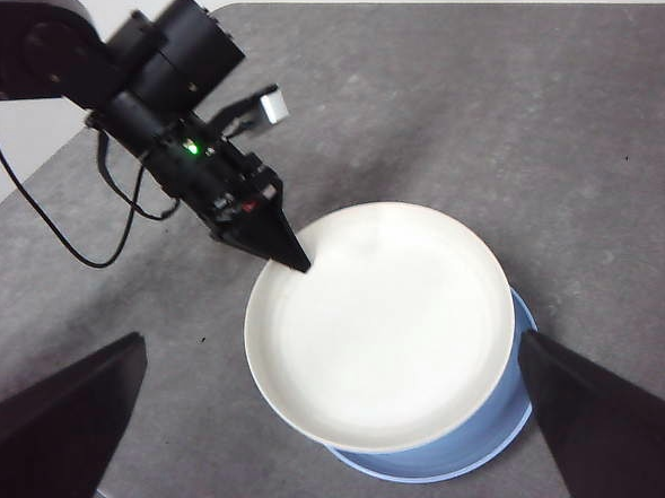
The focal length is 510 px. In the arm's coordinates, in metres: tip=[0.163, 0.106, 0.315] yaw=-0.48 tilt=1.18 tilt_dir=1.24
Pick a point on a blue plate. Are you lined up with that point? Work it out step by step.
Blue plate: pixel (500, 430)
Spot straight below the gripper: below the picture
Gap right in the picture ~ 0.035 m
Gap up in the picture ~ 0.093 m
Picture right, in the arm's axes = (cos(yaw), sin(yaw)) = (cos(-0.48), sin(-0.48)) = (0.887, -0.462)
Picture up, in the arm's axes = (-sin(yaw), cos(yaw)) = (0.462, 0.887)
Move = gap right * picture right + gap up * picture up = 0.035 * (0.887, -0.462) + 0.093 * (0.462, 0.887) = (0.074, 0.066) m
Goal = tip + move = (0.163, 0.106) + (0.074, 0.066) = (0.237, 0.172) m
Distance to move = sqrt(0.074**2 + 0.066**2) = 0.099 m
Lined up (within 0.02 m)? 0.099 >= 0.02, so no
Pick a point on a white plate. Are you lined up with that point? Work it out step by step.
White plate: pixel (382, 323)
Spot straight below the gripper: below the picture
Gap right in the picture ~ -0.034 m
Gap up in the picture ~ 0.156 m
Picture right, in the arm's axes = (cos(yaw), sin(yaw)) = (cos(-0.48), sin(-0.48)) = (0.887, -0.462)
Picture up, in the arm's axes = (-sin(yaw), cos(yaw)) = (0.462, 0.887)
Move = gap right * picture right + gap up * picture up = -0.034 * (0.887, -0.462) + 0.156 * (0.462, 0.887) = (0.042, 0.154) m
Goal = tip + move = (0.163, 0.106) + (0.042, 0.154) = (0.205, 0.260) m
Distance to move = sqrt(0.042**2 + 0.154**2) = 0.160 m
Lined up (within 0.02 m)? 0.160 >= 0.02, so no
